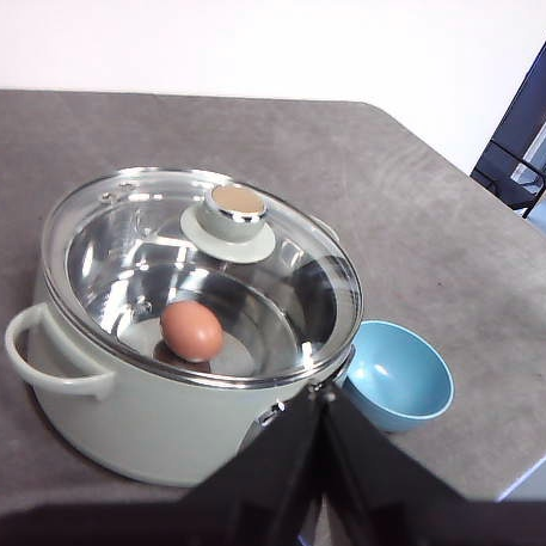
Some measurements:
**Question:** how much further does the gripper need to advance to be level with the brown egg seen at 190,331
A rough figure will do.
**Answer:** Around 0.28 metres.

**Question:** left or right of the gripper, the brown egg seen at 190,331?
**Answer:** Left.

